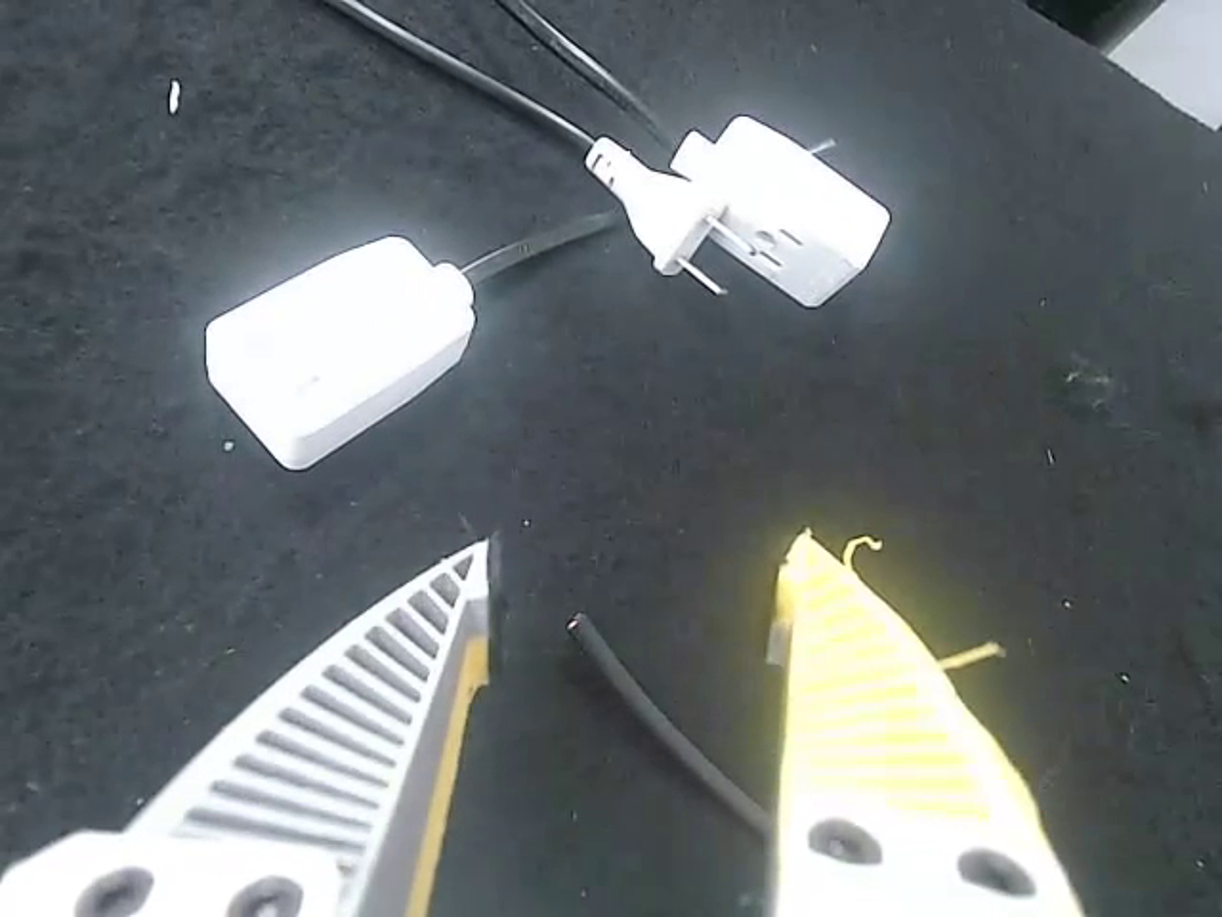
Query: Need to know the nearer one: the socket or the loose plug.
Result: The socket.
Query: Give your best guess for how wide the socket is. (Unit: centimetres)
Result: Roughly 3.3cm.
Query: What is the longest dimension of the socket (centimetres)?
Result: Roughly 5.5cm.
